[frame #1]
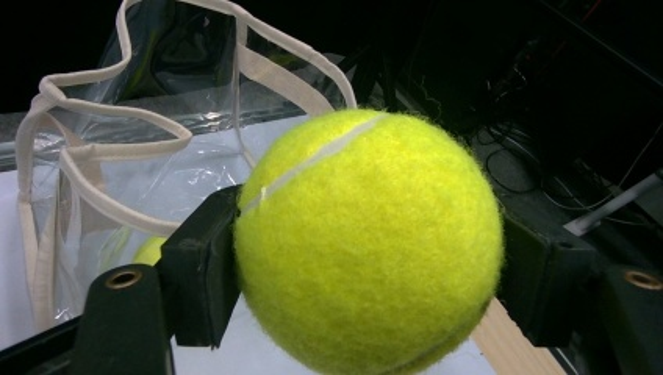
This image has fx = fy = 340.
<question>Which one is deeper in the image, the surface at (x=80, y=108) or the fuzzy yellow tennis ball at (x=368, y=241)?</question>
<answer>the surface at (x=80, y=108)</answer>
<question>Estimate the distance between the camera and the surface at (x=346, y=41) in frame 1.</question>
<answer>roughly 158 cm</answer>
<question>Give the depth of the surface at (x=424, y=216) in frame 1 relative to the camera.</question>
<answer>roughly 7 cm</answer>
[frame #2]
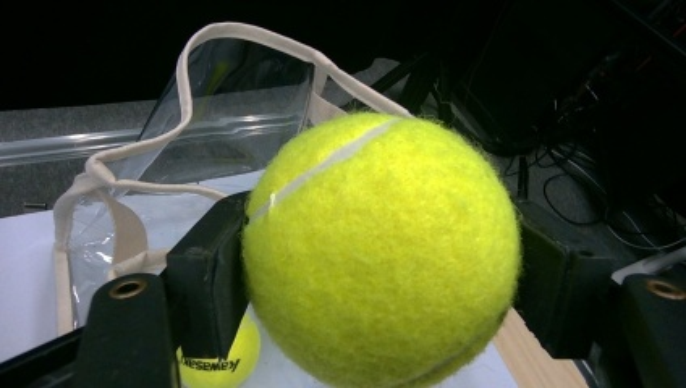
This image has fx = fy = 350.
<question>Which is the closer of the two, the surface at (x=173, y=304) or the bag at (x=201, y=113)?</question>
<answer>the surface at (x=173, y=304)</answer>
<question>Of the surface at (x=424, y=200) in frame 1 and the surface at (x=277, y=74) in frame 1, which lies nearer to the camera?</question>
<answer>the surface at (x=424, y=200) in frame 1</answer>
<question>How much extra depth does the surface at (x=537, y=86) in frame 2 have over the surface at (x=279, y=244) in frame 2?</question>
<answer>roughly 126 cm</answer>
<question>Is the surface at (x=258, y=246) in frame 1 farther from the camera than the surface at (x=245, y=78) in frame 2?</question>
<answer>no</answer>
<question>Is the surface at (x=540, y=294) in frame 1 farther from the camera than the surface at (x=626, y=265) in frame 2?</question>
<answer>no</answer>
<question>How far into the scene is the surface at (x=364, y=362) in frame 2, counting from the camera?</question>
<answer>roughly 7 cm</answer>
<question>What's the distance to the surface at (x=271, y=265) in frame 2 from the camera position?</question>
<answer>roughly 7 cm</answer>
